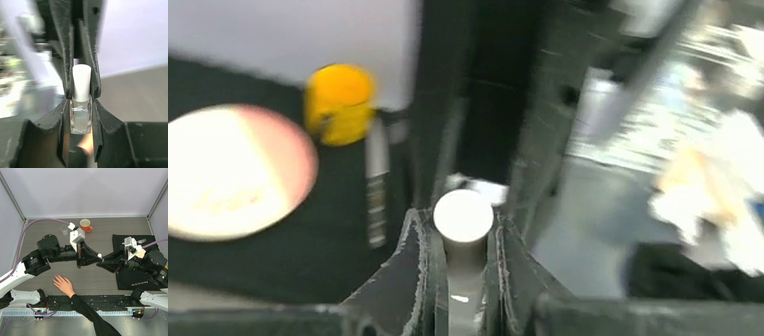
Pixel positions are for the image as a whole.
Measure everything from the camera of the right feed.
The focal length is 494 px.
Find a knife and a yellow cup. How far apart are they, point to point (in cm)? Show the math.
Knife: pixel (376, 185), depth ~ 68.3 cm
Yellow cup: pixel (340, 101), depth ~ 66.0 cm
Gap across the image ~ 12.2 cm
Depth gap = 68.3 - 66.0 = 2.3 cm
Total distance = sqrt(gap across the image**2 + depth gap**2) = sqrt(12.2**2 + 2.3**2) = 12.4 cm
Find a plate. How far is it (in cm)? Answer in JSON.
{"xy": [219, 169], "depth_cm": 62.5}
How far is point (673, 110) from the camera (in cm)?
96.8
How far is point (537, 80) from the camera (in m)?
0.161
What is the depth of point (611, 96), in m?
0.795
